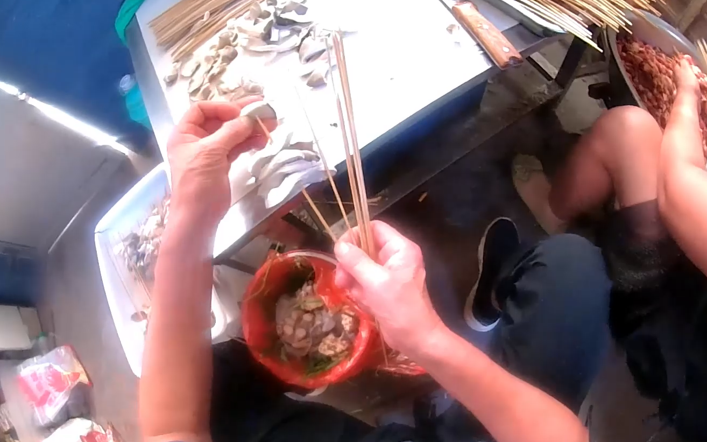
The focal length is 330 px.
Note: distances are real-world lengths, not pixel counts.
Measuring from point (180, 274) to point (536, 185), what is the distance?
78.2 cm

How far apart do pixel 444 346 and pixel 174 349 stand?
24.3 cm

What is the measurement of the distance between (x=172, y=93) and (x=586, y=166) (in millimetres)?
654

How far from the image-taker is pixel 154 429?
23.4 cm

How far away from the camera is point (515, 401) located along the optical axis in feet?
0.797

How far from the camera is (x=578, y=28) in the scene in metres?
0.266

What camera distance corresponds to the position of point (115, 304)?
1.765 ft

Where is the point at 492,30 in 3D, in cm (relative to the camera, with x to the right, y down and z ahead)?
(16.1, -22.7, 31.6)

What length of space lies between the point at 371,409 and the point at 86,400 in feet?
3.669

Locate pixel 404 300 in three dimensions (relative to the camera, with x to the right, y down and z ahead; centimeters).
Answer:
(4.2, 6.5, 26.5)

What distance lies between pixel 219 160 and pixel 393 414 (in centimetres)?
69.5

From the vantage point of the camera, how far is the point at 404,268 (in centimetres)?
28.4

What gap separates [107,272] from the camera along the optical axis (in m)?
0.558

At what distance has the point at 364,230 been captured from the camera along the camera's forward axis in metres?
0.302

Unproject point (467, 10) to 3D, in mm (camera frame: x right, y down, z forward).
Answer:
(139, -265, 332)

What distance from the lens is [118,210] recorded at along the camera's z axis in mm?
601

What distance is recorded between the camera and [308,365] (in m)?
0.568
